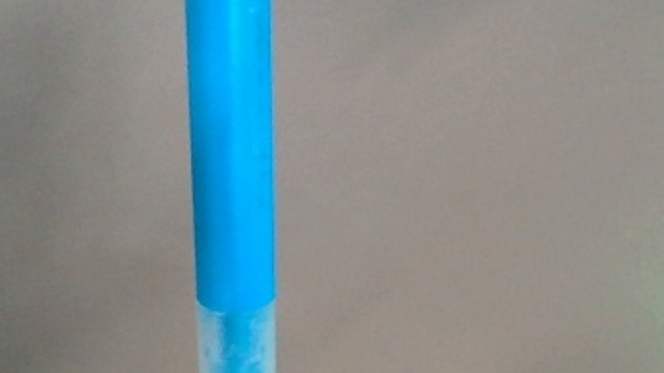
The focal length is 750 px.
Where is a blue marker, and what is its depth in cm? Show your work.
Pixel: (230, 103)
Endpoints: (190, 108), (275, 107)
Size in the image = √((275 − 190)² + (108 − 107)²) = 85 px
Physical size ≈ 1.5 cm
Distance = focal length × physical size / size in the image = 750 × 1.5 / 85 = 13.2 cm
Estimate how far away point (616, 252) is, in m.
0.422
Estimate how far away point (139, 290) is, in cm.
34.1
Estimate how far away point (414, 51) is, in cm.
33.1
